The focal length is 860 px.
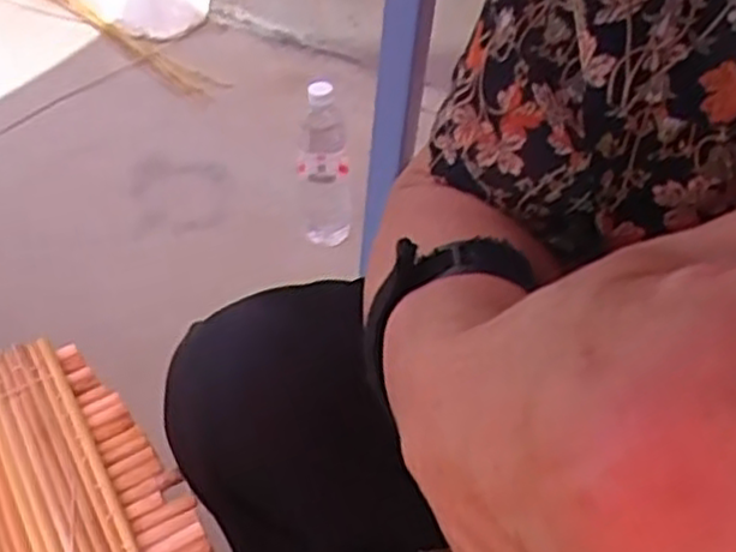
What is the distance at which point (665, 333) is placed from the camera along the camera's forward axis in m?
0.080

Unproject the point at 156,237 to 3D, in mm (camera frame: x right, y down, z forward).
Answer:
(-306, -57, 1229)

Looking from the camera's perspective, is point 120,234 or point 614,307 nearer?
point 614,307

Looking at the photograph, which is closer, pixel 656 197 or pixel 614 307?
pixel 614 307

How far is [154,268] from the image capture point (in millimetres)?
1173

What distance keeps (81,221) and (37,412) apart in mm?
842

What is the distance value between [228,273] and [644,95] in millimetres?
1003

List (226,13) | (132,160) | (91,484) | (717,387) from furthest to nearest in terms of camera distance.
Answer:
(226,13), (132,160), (91,484), (717,387)

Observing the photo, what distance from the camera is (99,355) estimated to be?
44.79 inches

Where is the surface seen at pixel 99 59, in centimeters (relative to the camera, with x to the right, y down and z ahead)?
(-49.2, -39.7, 154.6)

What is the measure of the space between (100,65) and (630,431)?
1.592m

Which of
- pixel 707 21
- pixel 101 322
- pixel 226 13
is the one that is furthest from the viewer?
pixel 226 13

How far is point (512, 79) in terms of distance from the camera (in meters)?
0.298

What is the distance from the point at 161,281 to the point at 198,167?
0.856 feet

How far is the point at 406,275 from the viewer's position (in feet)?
0.841

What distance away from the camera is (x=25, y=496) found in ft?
1.395

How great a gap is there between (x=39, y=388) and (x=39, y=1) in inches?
59.56

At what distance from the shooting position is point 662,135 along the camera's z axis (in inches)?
9.88

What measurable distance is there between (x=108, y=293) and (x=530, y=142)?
94.8cm

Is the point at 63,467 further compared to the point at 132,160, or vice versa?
the point at 132,160

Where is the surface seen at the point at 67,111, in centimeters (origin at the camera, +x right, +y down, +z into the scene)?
(-52.0, -28.6, 146.1)

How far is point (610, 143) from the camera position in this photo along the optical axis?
0.255 metres

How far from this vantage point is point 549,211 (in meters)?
0.307
